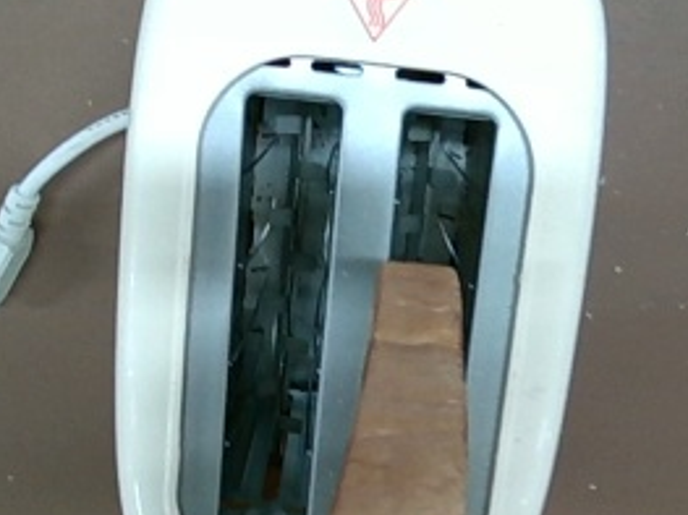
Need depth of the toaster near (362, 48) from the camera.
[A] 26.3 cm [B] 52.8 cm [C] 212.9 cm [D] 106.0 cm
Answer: [A] 26.3 cm
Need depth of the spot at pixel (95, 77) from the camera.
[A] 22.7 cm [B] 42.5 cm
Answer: [B] 42.5 cm
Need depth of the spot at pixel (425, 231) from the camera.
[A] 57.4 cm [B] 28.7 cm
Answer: [B] 28.7 cm
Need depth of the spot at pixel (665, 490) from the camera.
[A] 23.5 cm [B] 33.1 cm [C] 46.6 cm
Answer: [C] 46.6 cm
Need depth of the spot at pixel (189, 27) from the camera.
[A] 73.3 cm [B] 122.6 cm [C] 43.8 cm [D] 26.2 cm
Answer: [D] 26.2 cm
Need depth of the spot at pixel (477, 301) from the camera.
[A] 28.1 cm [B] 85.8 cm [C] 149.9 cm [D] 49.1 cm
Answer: [A] 28.1 cm
